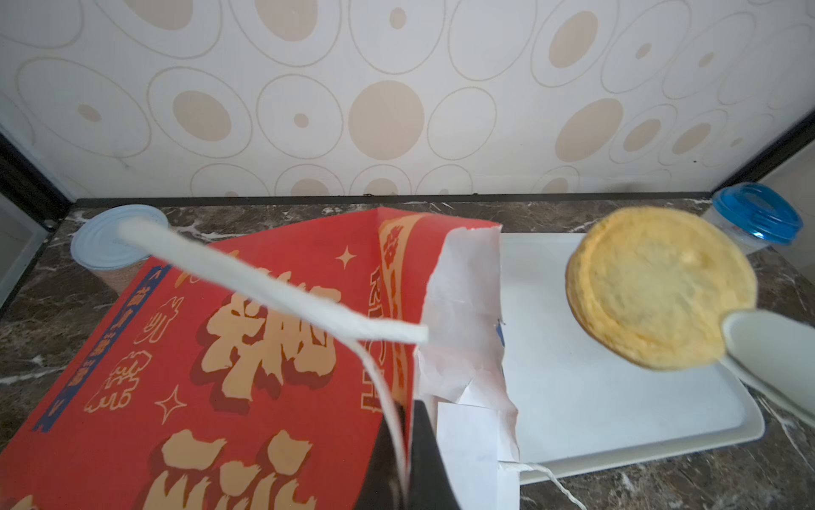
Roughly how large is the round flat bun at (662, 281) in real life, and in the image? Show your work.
Physical size ≈ 9.5 cm
Opposite edges: (616, 353), (703, 219)
Apparent size = sqrt((703 - 616)^2 + (353 - 219)^2) = 160 px
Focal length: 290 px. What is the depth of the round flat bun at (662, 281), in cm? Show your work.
Depth = focal length * physical size / apparent size = 290 * 9.5 / 160 = 17.2 cm
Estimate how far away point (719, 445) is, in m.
0.304
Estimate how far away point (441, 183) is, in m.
0.486
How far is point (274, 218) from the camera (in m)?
0.390
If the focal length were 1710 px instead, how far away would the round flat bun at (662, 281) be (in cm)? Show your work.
Depth = focal length * physical size / apparent size = 1710 * 9.5 / 160 = 101.5 cm
